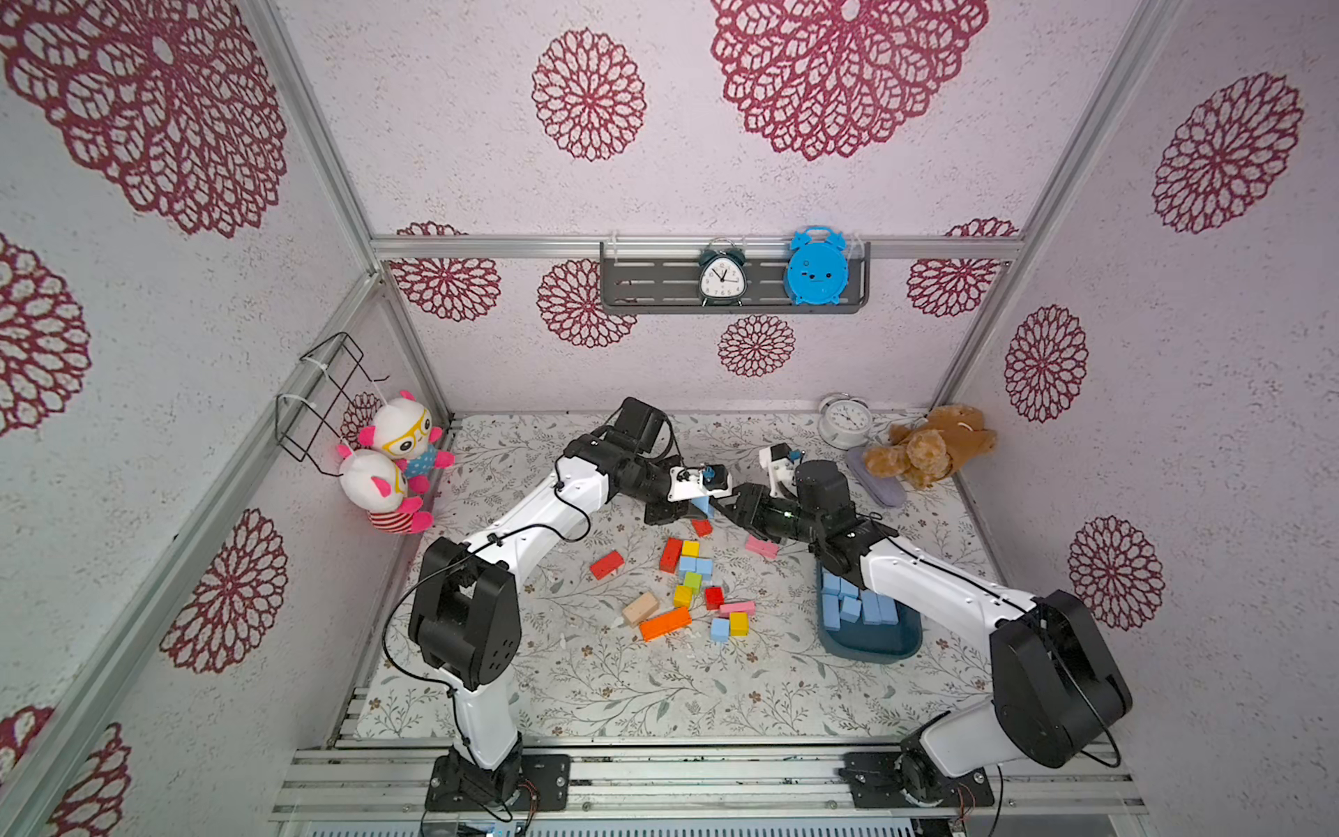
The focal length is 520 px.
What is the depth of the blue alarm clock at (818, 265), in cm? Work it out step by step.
Edge pixels: (787, 265), (849, 265)
Actual size ≈ 10.8 cm
Size in pixels = 849 − 787 = 62 px
Depth = focal length × actual size ÷ size in pixels = 520 × 10.8 ÷ 62 = 90.6 cm
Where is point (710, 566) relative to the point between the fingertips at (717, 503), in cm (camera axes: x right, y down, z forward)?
-0.3, 12.5, 10.7
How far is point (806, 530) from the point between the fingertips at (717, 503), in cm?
17.3
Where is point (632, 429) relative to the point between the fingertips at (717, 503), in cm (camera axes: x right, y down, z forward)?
-12.9, -11.1, -15.2
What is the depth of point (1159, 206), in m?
0.717
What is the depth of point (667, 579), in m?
0.968
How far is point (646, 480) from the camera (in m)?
0.731
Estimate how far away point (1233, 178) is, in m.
0.623
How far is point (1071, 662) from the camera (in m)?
0.483
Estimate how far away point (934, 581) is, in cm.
54.4
